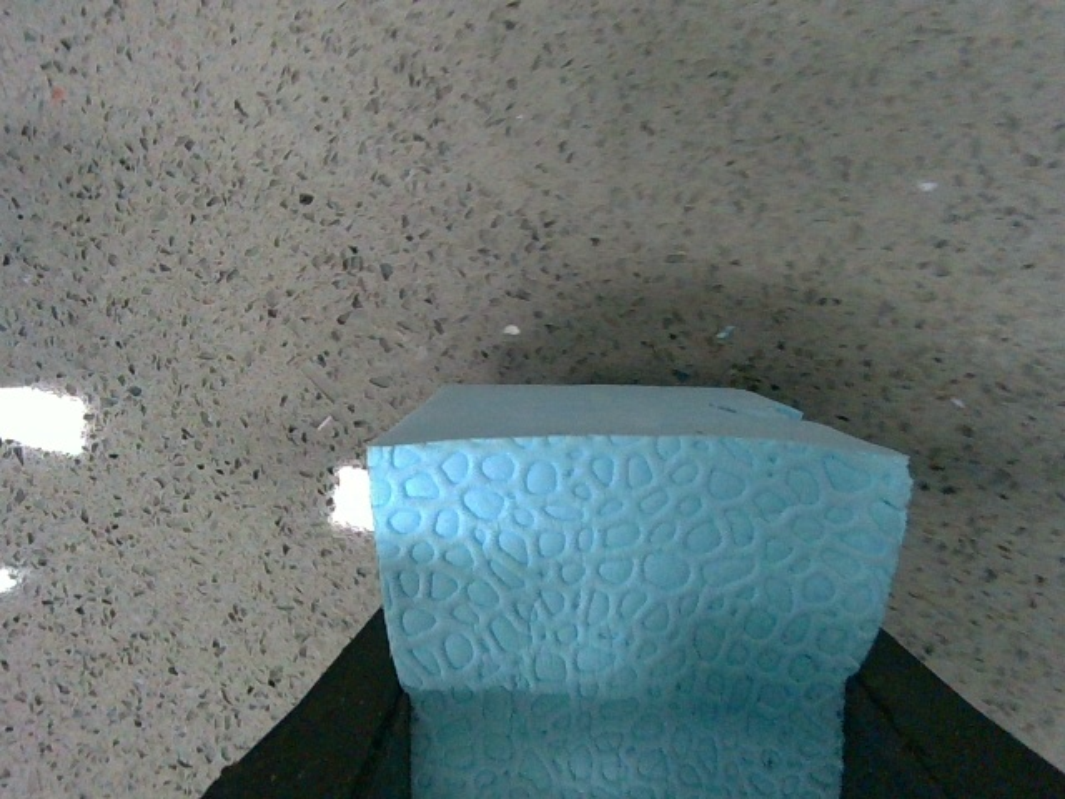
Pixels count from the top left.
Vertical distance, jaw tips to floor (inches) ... 1.6
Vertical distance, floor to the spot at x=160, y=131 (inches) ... 0.0
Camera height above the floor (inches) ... 5.4
